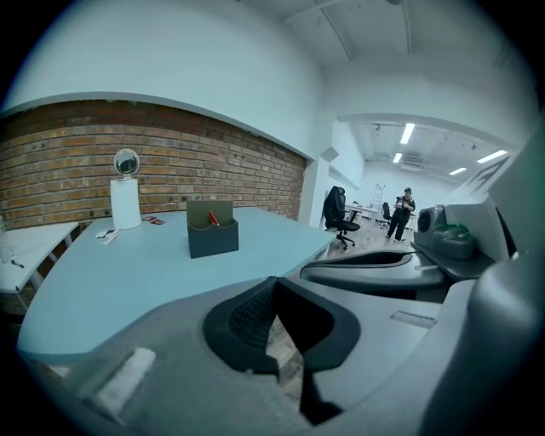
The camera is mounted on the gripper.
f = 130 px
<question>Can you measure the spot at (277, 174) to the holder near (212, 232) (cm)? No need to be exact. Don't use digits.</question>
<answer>One hundred twelve centimetres</answer>
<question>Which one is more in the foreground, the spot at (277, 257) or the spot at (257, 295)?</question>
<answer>The spot at (257, 295)</answer>
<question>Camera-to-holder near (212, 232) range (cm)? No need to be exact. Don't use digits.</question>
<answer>Thirty-five centimetres</answer>
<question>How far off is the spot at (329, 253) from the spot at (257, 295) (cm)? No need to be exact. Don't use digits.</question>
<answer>Two hundred twenty-seven centimetres</answer>
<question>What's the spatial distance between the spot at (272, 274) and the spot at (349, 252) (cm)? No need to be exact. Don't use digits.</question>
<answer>Two hundred thirty-two centimetres</answer>
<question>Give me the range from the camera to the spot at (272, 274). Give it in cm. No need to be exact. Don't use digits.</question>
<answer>Thirty-three centimetres</answer>
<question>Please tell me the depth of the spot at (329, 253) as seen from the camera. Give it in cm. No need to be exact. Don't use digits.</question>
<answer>Two hundred five centimetres</answer>
